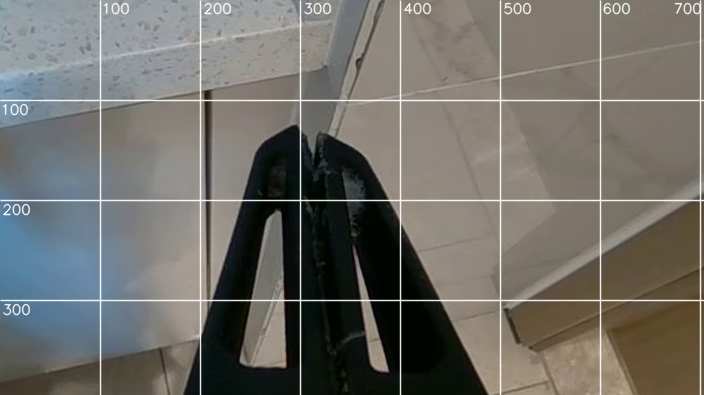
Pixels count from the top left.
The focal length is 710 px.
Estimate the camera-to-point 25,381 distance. 922 mm
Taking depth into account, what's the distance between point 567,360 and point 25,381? 758 mm
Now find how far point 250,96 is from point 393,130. 81 mm
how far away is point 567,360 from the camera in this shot 1064 mm
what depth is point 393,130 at 398 mm
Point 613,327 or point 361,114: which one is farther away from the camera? point 613,327
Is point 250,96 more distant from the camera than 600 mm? no
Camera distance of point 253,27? 296 mm
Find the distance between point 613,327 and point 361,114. 785 mm
